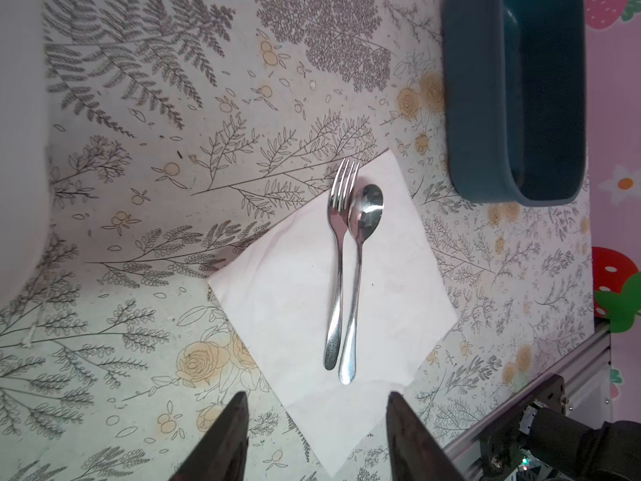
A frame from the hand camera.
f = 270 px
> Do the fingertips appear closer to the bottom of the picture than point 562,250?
yep
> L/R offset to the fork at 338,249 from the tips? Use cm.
1.9 cm right
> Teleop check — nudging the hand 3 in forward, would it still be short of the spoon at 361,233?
yep
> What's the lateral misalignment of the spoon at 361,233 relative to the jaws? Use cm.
4.1 cm right
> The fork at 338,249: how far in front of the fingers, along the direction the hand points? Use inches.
5.8 in
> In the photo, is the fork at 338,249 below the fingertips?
nope
